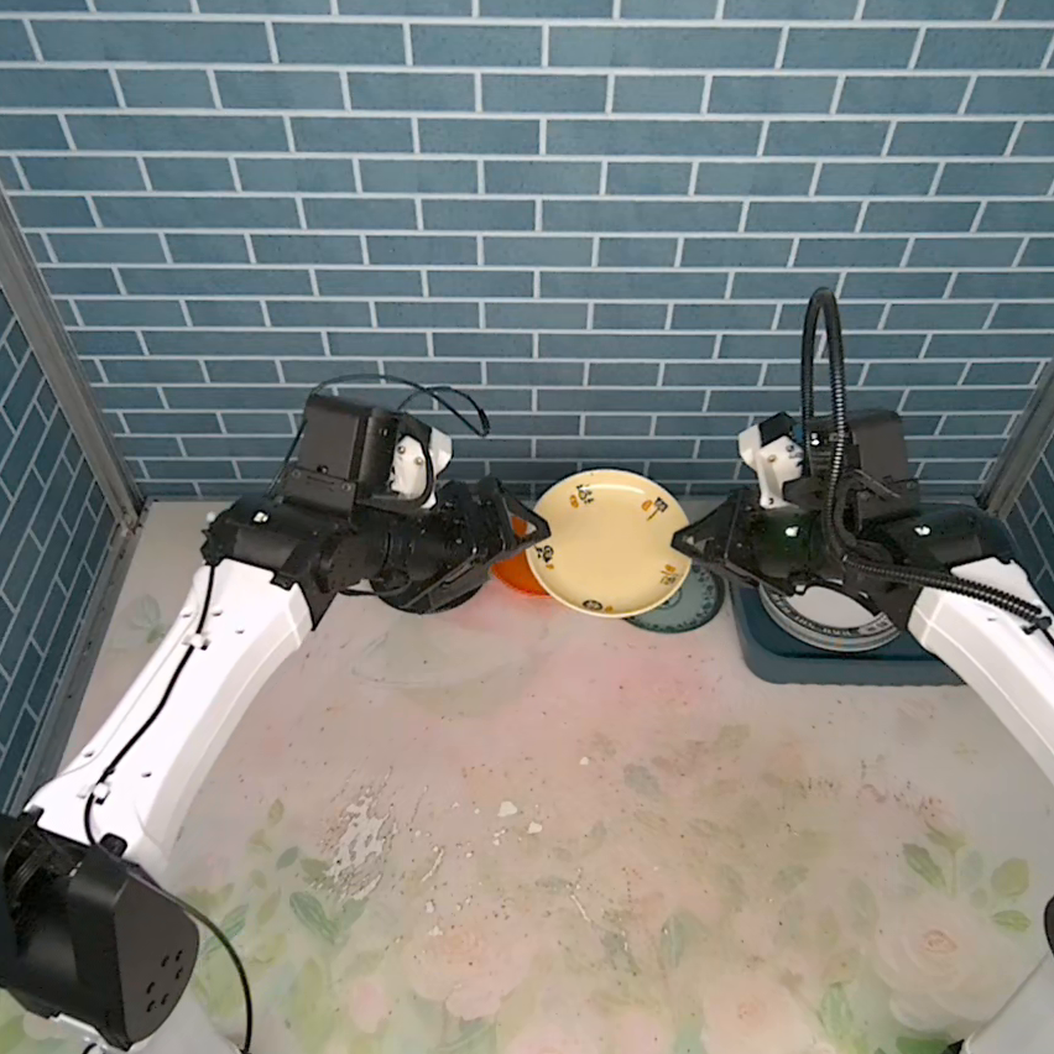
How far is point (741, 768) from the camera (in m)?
0.989
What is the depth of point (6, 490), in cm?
100.4
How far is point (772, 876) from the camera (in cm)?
91.1
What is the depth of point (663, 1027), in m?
0.819
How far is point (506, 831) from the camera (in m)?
0.938
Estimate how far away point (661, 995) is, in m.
0.837
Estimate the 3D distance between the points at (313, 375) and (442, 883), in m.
0.627
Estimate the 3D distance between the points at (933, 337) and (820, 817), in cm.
58.5
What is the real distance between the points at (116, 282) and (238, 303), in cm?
13.4
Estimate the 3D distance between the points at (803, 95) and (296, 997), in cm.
97.5
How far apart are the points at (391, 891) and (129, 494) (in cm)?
69.8
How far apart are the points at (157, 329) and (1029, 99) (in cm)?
96.7
